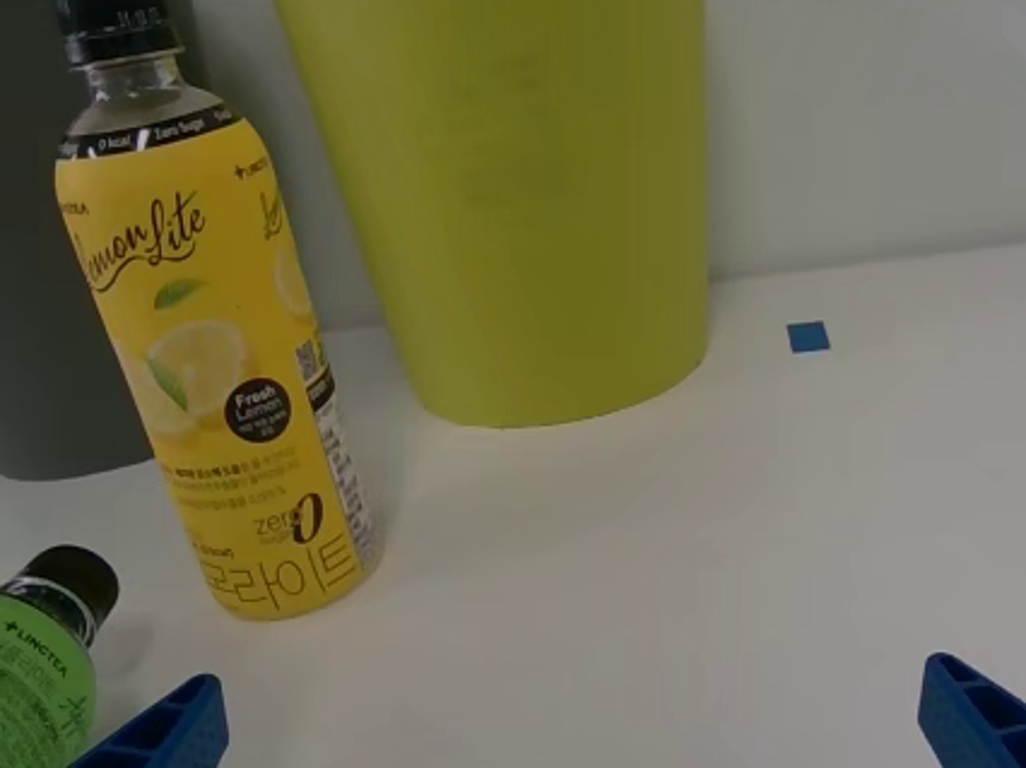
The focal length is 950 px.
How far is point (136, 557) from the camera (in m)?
0.386
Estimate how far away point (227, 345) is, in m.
0.288
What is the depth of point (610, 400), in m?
0.436
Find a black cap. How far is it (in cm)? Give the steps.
Location: (109, 18)
Endpoints: (59, 26), (164, 8)
Apparent size = sqrt((164 - 59)^2 + (26 - 8)^2) = 107 px
Physical size: about 2.9 cm
Distance = focal length * physical size / apparent size = 950 * 2.9 / 107 = 25.7 cm
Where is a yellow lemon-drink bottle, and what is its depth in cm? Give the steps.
Location: (179, 227)
Endpoints: (107, 324), (296, 261)
Apparent size = sqrt((296 - 107)^2 + (324 - 261)^2) = 199 px
Physical size: about 6.0 cm
Distance = focal length * physical size / apparent size = 950 * 6.0 / 199 = 28.6 cm
